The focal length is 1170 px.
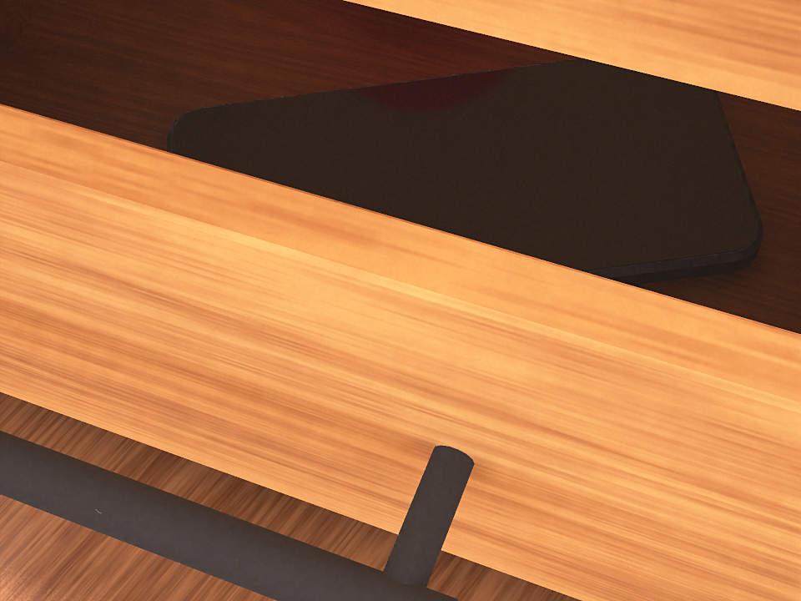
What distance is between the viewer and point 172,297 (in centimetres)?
20.1

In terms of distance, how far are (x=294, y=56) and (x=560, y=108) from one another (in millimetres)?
80

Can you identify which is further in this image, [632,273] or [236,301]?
[632,273]

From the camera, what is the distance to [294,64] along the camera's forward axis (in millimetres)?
337

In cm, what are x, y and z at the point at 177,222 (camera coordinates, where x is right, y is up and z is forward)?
(-3.4, 1.2, 17.8)

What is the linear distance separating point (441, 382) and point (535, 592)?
103 millimetres

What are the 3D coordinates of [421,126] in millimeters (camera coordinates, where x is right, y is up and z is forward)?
(6, 46, 311)

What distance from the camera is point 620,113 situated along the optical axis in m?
0.309

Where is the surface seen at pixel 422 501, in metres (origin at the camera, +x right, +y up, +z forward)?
(0.004, -0.035, 0.204)

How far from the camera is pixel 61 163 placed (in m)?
0.184

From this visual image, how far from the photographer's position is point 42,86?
0.338m

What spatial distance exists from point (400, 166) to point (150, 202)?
0.133 m

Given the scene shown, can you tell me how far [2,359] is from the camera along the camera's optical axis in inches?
10.43

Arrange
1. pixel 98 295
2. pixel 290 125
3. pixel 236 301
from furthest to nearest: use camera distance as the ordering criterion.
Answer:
pixel 290 125, pixel 98 295, pixel 236 301

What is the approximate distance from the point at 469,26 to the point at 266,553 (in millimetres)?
95

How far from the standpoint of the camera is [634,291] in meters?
0.165

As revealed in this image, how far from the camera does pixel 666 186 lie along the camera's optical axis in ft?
0.969

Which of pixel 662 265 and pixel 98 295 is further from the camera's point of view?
pixel 662 265

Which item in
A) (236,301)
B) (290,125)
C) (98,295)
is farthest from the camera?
(290,125)

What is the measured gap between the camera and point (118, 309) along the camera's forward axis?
214 millimetres

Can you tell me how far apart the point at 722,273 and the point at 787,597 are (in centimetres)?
10.1

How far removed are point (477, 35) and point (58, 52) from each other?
0.406 feet
